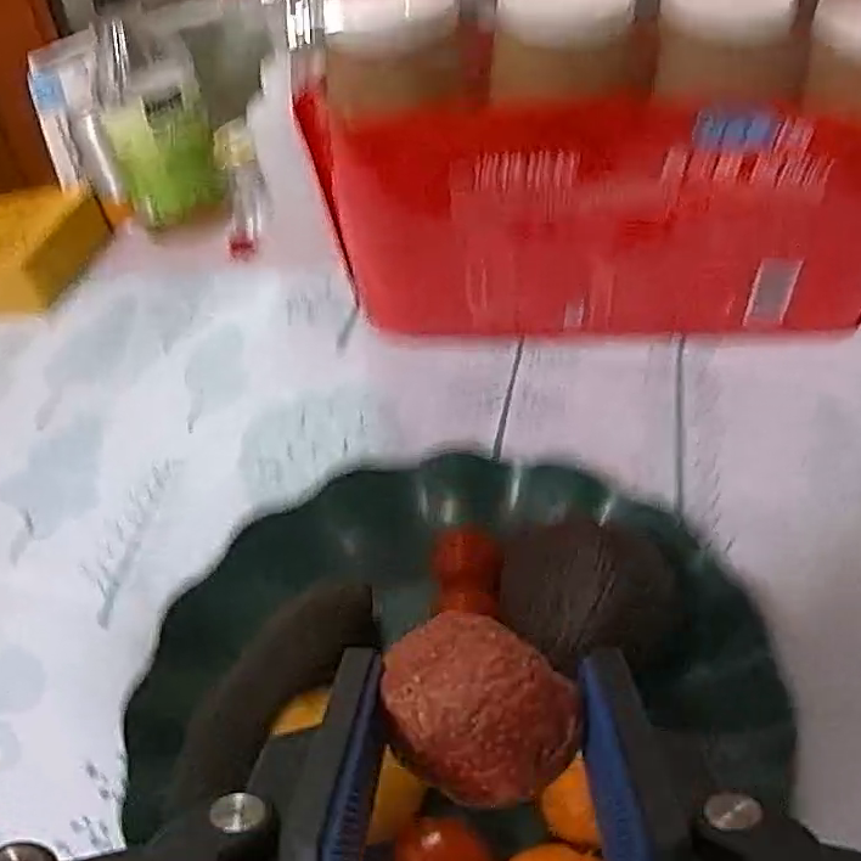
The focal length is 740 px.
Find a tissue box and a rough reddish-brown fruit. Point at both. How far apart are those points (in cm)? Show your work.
Tissue box: pixel (7, 252), depth ≈ 44.0 cm
Rough reddish-brown fruit: pixel (480, 718), depth ≈ 10.3 cm
Offset across the image ≈ 39.4 cm
Depth offset = 44.0 − 10.3 = 33.7 cm
Straight-line distance = √(offset across the image² + depth offset²) = √(39.4² + 33.7²) = 51.8 cm
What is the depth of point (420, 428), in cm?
35.7
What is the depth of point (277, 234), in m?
0.468
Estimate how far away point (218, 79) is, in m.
0.429
